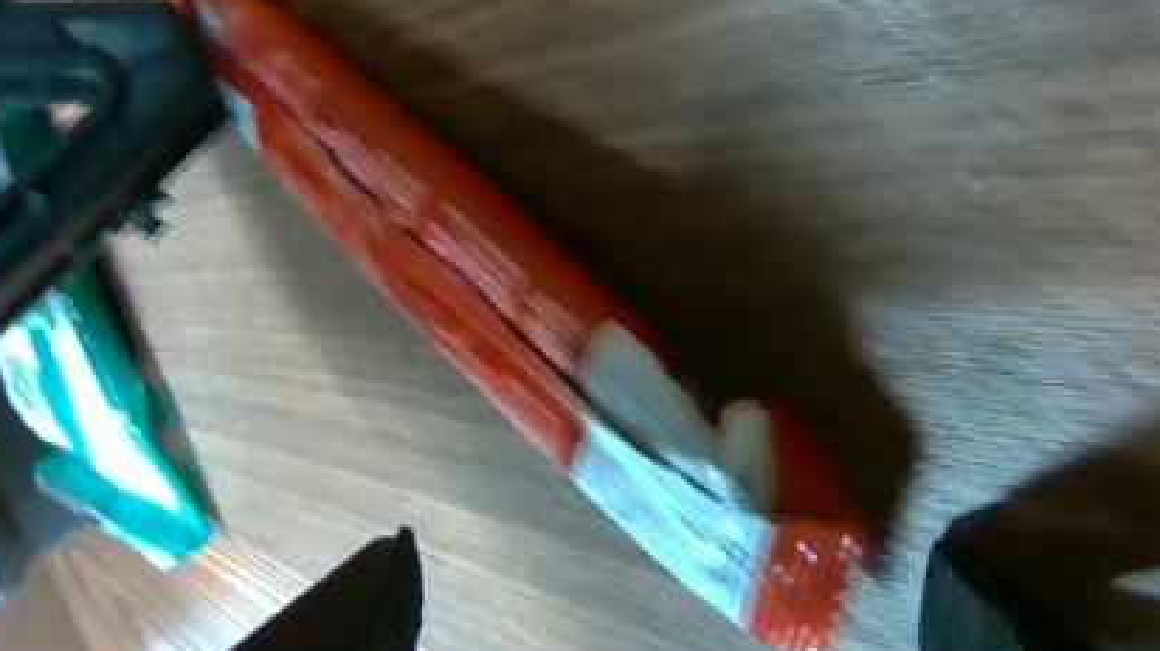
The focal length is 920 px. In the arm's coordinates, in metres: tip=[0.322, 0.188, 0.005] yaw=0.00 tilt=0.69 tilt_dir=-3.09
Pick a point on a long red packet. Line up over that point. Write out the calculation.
Long red packet: at (710, 474)
Spot straight below the gripper: (700, 556)
Gap right in the picture: about 0.001 m
Gap up in the picture: about 0.011 m
Picture right, in the arm's axes = (cos(yaw), sin(yaw)) = (cos(0.00), sin(0.00)) = (1.000, 0.000)
Picture up, in the arm's axes = (-sin(yaw), cos(yaw)) = (0.000, 1.000)
Move = gap right * picture right + gap up * picture up = 0.001 * (1.000, 0.000) + 0.011 * (0.000, 1.000) = (0.001, 0.011) m
New position = tip + move = (0.322, 0.188) + (0.001, 0.011) = (0.323, 0.199) m
Length of the move = sqrt(0.001^2 + 0.011^2) = 0.011 m
Lined up before the move (within 0.02 m)? 0.011 < 0.02, so yes
